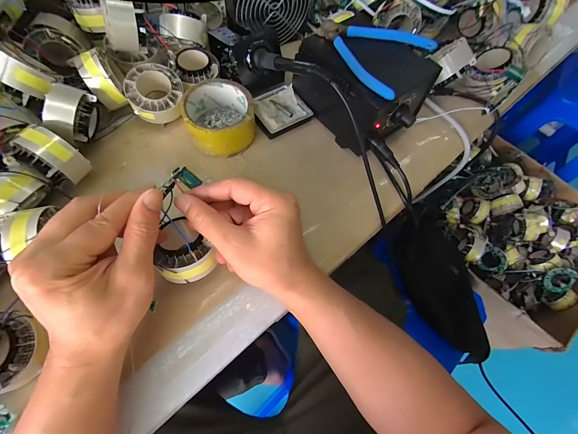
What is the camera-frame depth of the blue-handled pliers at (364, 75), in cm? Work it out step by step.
Edge pixels: (319, 29), (395, 94)
True size parallel to the image plane: about 11.5 cm
Size in the image = sqrt((395 - 319)^2 + (94 - 29)^2) = 100 px
Focal length: about 280 px
Distance from the camera = focal length * true size / size in the image = 280 * 11.5 / 100 = 32.2 cm
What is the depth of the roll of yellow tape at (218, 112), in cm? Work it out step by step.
Edge pixels: (218, 78), (218, 156)
True size parallel to the image plane: about 10.0 cm
Size in the image = 156 - 78 = 78 px
Distance from the camera = focal length * true size / size in the image = 280 * 10.0 / 78 = 35.9 cm
